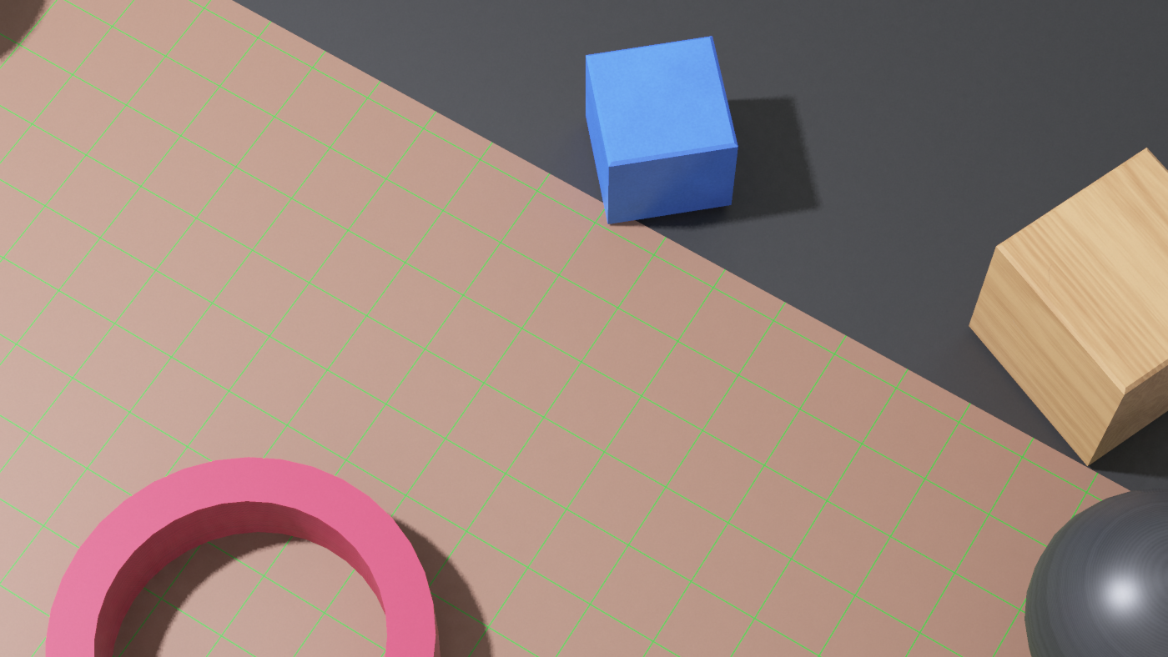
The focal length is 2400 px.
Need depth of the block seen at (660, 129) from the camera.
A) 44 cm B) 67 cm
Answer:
B)
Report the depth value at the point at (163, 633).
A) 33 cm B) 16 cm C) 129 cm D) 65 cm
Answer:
D)
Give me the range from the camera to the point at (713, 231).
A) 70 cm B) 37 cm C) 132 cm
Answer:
A)
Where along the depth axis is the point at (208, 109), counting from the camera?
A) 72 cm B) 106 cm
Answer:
A)
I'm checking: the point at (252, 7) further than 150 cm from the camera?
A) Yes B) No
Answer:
B)
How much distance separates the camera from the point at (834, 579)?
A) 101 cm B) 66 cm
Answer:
B)
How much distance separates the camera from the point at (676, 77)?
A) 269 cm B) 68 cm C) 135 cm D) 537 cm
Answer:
B)
